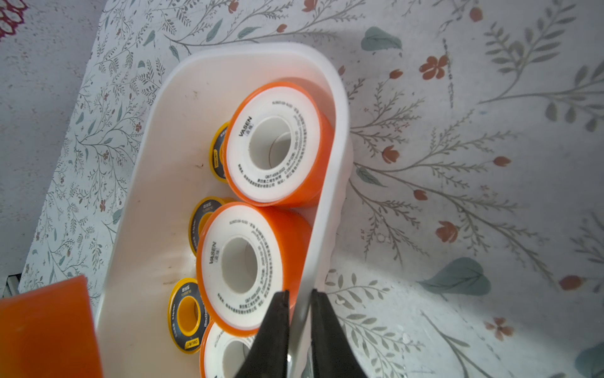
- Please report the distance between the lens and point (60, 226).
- 38.1 centimetres
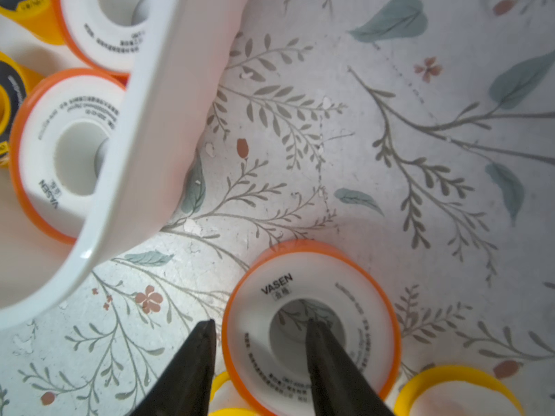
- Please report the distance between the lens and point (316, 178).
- 11.8 centimetres
